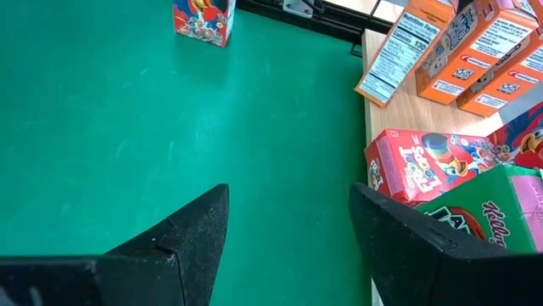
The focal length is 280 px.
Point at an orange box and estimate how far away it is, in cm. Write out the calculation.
Location: (419, 26)
Edges: (388, 33), (424, 56)
Span in the image = sqrt((424 - 388)**2 + (56 - 33)**2) = 43 px
Real span ~ 4.1 cm
Distance = focal length * real span / span in the image = 280 * 4.1 / 43 = 26.7 cm
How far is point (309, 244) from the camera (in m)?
0.27
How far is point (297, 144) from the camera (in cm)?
33.3
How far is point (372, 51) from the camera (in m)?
0.39
